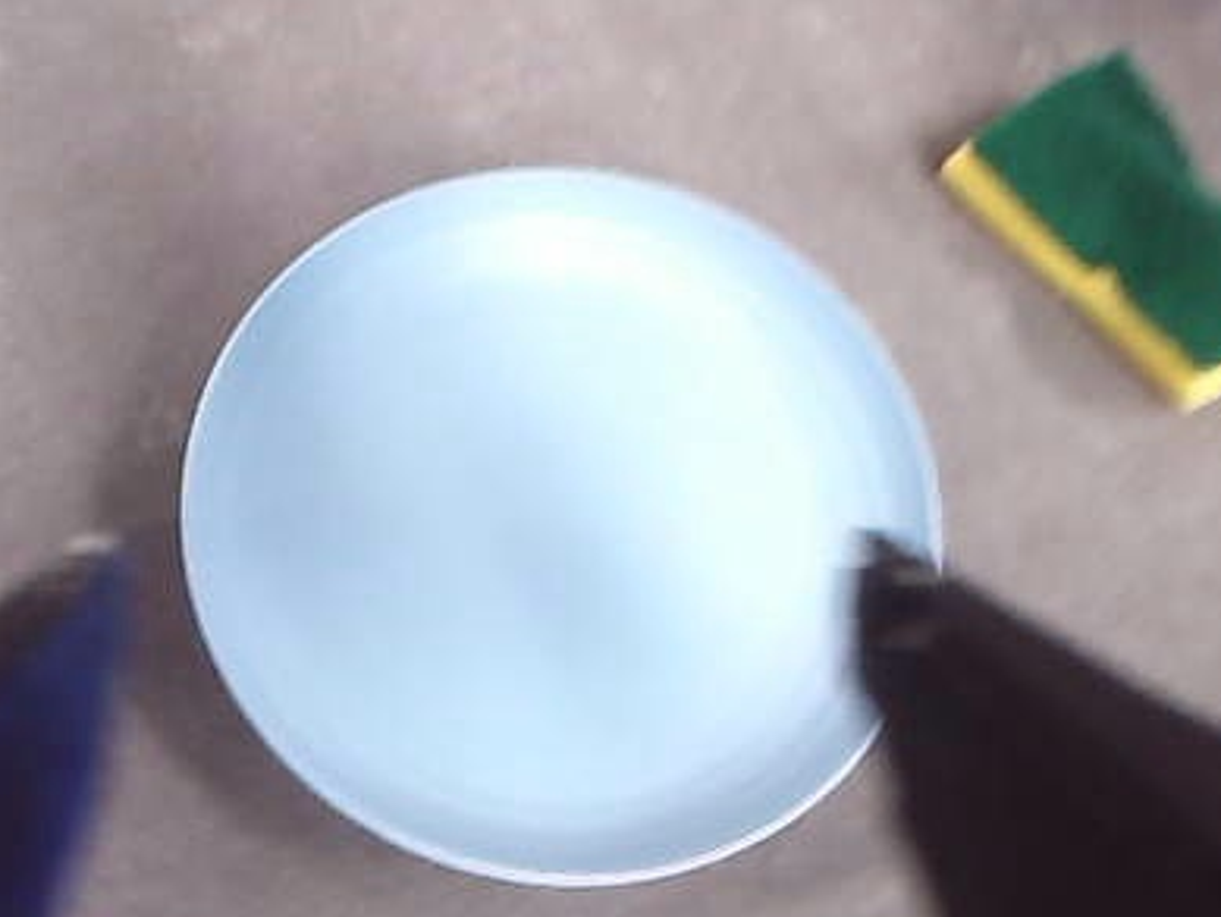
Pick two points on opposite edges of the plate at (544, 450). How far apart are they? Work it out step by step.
True span ≈ 20.1 cm
Opposite edges: (434, 860), (669, 190)
Span in the image = sqrt((669 - 434)^2 + (860 - 190)^2) = 710 px
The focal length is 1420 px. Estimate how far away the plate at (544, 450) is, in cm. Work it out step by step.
Depth = focal length * true span / span in the image = 1420 * 20.1 / 710 = 40.2 cm
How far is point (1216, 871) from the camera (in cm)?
6.4
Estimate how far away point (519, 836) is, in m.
0.346
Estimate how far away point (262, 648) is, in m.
0.369
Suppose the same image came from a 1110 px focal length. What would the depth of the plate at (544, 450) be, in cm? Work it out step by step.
Depth = focal length * true span / span in the image = 1110 * 20.1 / 710 = 31.4 cm
